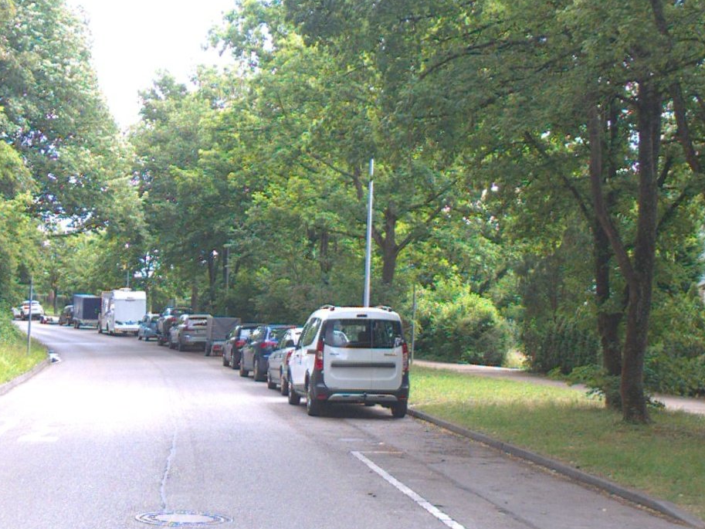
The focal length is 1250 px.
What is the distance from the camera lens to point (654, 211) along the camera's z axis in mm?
20546

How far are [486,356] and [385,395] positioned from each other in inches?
991

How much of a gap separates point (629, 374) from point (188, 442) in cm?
612

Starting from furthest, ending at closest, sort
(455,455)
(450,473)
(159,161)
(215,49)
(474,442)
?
1. (159,161)
2. (215,49)
3. (474,442)
4. (455,455)
5. (450,473)

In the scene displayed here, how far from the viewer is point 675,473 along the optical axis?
40.1 ft

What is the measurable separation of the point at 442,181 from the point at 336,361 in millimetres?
13508

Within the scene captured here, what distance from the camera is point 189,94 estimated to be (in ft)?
219

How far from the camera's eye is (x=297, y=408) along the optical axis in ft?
76.2

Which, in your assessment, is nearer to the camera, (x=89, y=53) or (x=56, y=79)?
(x=56, y=79)

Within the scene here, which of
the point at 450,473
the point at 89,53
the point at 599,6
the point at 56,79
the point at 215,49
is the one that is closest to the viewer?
the point at 599,6

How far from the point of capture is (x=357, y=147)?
1796 centimetres

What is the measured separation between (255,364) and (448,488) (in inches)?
856

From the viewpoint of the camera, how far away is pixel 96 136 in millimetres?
52494

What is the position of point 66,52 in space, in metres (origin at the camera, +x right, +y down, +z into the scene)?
(-11.37, -8.06, 49.08)

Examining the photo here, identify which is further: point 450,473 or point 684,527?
point 450,473

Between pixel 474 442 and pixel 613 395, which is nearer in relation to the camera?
pixel 474 442

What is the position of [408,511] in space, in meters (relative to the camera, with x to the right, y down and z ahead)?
(0.47, 1.97, 10.47)

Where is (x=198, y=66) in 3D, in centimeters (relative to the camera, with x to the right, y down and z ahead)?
(-832, -1017, 6694)

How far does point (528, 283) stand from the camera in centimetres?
3836

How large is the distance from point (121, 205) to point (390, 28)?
110 feet

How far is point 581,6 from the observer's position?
11.1 metres

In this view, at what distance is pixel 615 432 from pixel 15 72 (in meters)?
34.2

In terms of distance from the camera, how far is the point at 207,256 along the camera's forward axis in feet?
212
